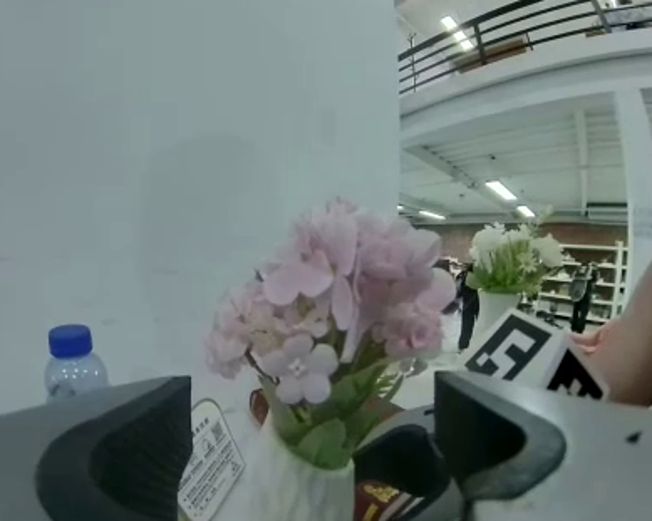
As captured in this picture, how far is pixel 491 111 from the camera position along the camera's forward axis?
1876 millimetres

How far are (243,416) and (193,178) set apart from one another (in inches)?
15.59

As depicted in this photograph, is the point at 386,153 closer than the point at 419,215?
Yes

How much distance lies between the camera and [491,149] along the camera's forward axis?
116.51 inches

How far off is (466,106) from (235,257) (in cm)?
272.3

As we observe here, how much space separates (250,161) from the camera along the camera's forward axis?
382 mm

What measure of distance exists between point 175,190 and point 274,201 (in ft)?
0.525

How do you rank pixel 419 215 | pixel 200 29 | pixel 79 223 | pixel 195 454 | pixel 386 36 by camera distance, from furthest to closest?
pixel 419 215
pixel 386 36
pixel 200 29
pixel 79 223
pixel 195 454

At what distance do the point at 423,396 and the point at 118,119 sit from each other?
0.723 metres

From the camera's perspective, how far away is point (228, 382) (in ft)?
1.257

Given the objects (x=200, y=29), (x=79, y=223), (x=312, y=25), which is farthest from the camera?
(x=312, y=25)

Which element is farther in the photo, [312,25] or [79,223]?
[312,25]

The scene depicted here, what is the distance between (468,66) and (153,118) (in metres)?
3.281

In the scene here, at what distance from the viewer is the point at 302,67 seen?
423 mm

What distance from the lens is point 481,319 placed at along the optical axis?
43.6 centimetres

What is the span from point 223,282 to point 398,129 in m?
0.584

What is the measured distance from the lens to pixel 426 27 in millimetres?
2613

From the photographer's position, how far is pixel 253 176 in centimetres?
38.8

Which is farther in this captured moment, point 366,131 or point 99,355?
point 366,131

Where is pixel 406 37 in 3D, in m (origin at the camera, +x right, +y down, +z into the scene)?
(1.235, -3.301, 2.903)

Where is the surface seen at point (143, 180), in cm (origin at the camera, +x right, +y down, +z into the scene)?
(-24.9, -10.9, 28.7)

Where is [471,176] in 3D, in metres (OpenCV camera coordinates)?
(2.527, -1.429, 3.900)

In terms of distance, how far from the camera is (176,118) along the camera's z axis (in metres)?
0.302
